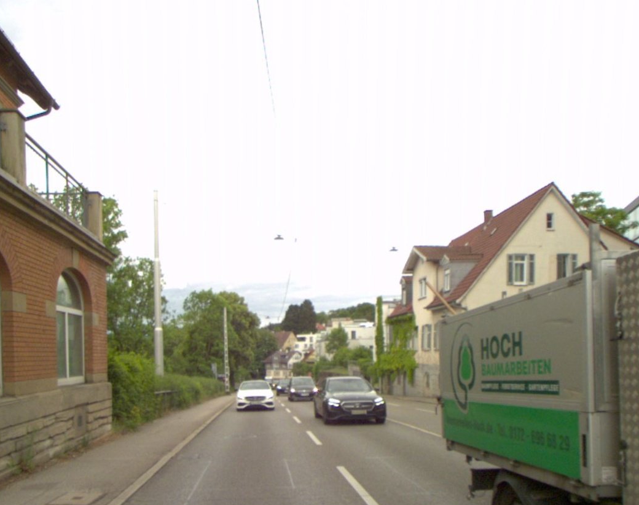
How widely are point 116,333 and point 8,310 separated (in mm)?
53107

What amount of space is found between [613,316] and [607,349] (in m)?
0.19

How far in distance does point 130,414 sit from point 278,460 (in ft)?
21.3

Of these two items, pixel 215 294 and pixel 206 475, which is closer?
pixel 206 475

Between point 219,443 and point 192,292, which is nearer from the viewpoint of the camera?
point 219,443

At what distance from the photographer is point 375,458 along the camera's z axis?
1051 centimetres

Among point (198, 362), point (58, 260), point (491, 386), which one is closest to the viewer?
point (491, 386)

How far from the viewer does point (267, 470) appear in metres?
9.34

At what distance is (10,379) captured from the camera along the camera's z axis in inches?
309

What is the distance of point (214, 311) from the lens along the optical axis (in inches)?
2920

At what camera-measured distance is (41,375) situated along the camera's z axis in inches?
355

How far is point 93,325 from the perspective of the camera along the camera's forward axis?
12.1m

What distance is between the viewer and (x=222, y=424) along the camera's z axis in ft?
60.9

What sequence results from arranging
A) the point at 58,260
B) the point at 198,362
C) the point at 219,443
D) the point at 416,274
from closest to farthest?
the point at 58,260, the point at 219,443, the point at 416,274, the point at 198,362

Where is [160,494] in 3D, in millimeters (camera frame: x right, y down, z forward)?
(-2298, 3399, 7292)

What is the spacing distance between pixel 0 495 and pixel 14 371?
77.0 inches

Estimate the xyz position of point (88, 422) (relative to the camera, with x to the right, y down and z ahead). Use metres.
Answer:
(-4.91, 3.53, 10.95)

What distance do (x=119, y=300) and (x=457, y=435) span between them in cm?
5719

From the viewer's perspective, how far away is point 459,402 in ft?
16.8

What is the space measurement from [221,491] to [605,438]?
18.9 ft

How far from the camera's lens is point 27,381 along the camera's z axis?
8393 mm

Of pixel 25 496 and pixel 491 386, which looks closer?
pixel 491 386

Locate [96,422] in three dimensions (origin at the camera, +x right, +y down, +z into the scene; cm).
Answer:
(-497, 368, 1149)
